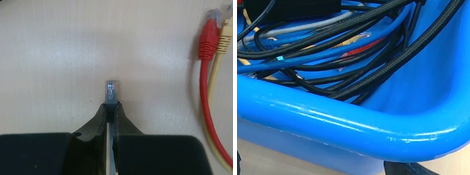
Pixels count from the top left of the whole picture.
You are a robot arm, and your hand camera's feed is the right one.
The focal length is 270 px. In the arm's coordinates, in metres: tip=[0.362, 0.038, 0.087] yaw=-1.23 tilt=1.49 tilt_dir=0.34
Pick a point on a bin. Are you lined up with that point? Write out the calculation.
Bin: pixel (307, 113)
Where the gripper would land if lowered straight down: (312, 156)
Offset right in the image ≈ 0.003 m
Offset up in the image ≈ -0.010 m (measured in the arm's xy plane; from this camera angle, the point appears above the landing spot)
Image right, in the arm's axes = (cos(yaw), sin(yaw)) = (cos(-1.23), sin(-1.23)) = (0.334, -0.942)
Image up, in the arm's axes = (-sin(yaw), cos(yaw)) = (0.942, 0.334)
Move = offset right * image right + offset up * image up = 0.003 * (0.334, -0.942) + (-0.010) * (0.942, 0.334) = (-0.008, -0.006) m
New position = tip + move = (0.362, 0.038) + (-0.008, -0.006) = (0.354, 0.032) m
Length of the move = sqrt((-0.008)^2 + (-0.006)^2) = 0.010 m
Lined up (within 0.02 m)? 0.010 < 0.02, so yes
